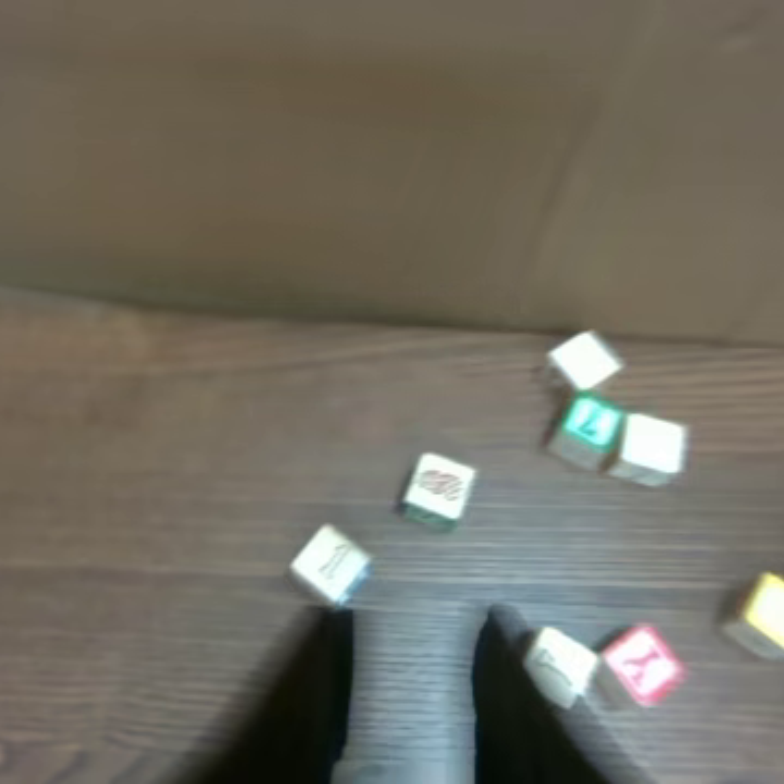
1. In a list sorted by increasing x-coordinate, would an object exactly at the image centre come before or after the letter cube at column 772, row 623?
before
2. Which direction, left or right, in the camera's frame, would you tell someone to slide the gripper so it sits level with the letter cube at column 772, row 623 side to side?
right
